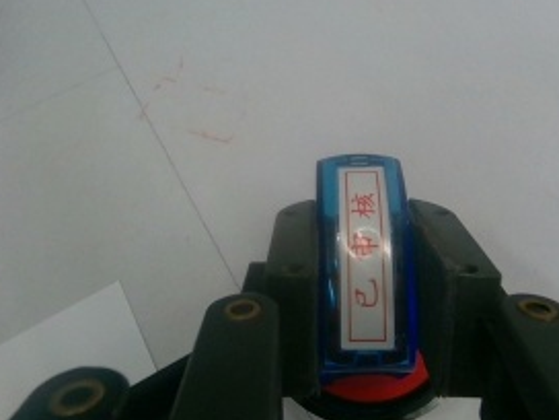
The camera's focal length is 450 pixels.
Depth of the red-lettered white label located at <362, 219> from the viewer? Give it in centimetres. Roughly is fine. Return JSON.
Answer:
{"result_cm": 9}
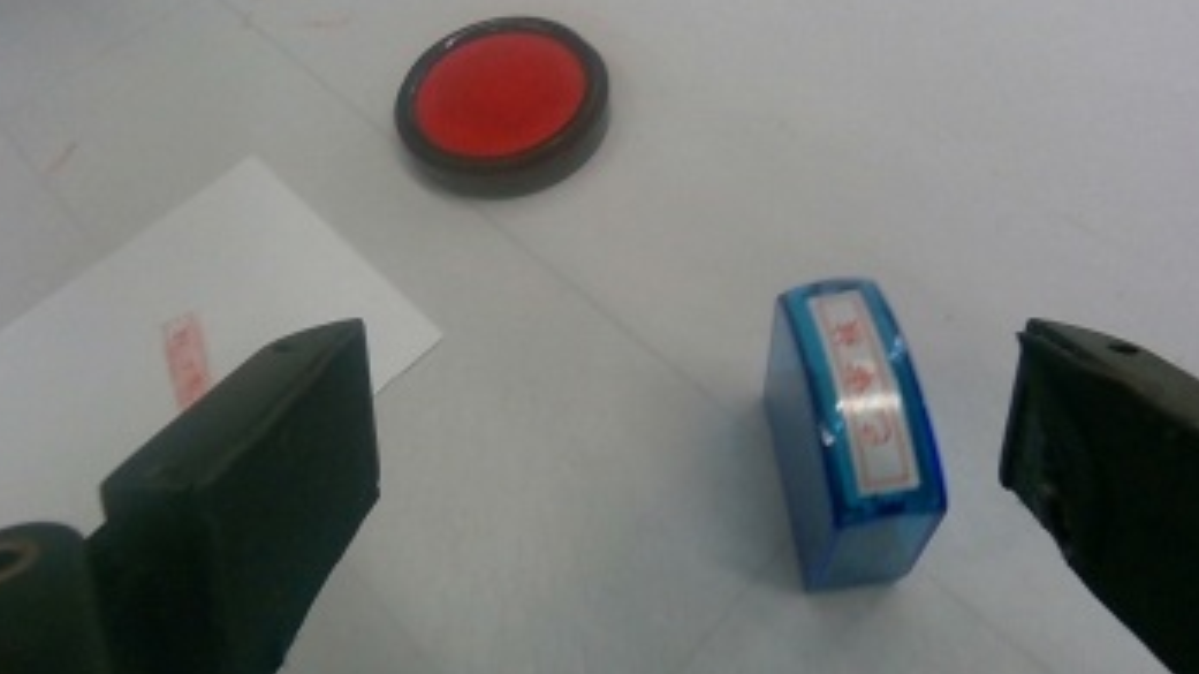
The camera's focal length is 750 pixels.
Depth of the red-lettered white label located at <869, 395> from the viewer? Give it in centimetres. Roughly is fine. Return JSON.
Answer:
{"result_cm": 13}
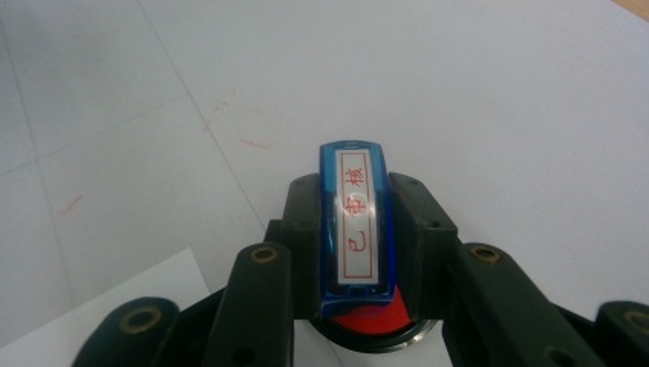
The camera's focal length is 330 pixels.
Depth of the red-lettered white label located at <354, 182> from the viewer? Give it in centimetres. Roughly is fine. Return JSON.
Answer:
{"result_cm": 9}
